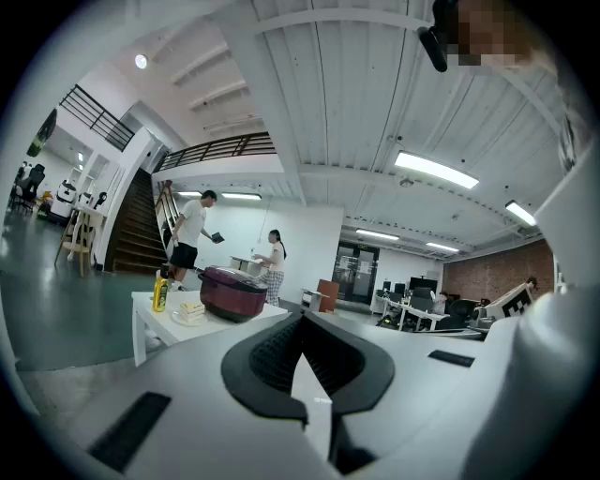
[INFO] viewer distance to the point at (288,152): 1.82 meters
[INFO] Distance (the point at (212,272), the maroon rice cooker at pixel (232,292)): 0.15 meters
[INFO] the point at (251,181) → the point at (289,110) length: 2.09 meters
